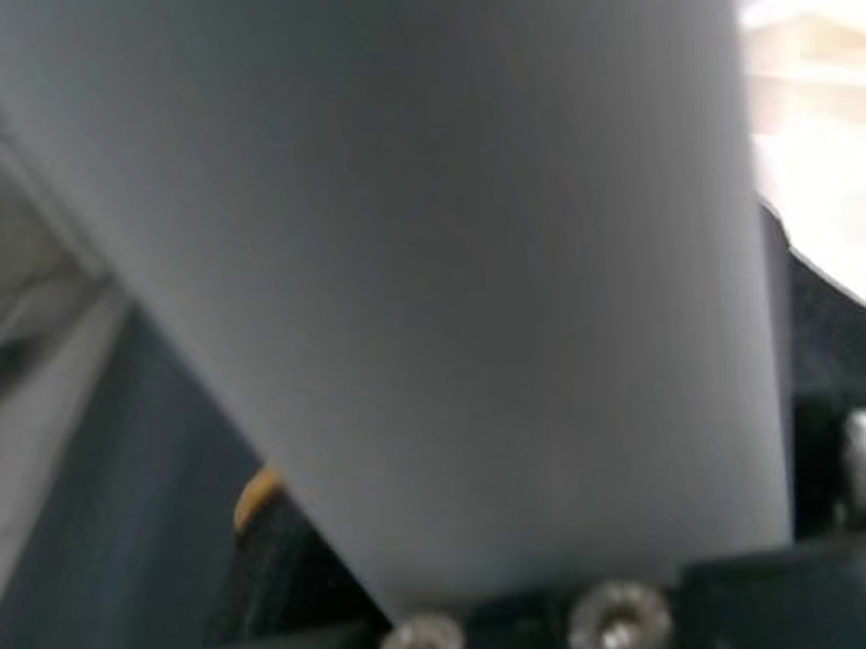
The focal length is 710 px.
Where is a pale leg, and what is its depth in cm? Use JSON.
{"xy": [459, 177], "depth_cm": 5.2}
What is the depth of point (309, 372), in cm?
6.2
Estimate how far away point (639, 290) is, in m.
0.06
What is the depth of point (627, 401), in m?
0.07
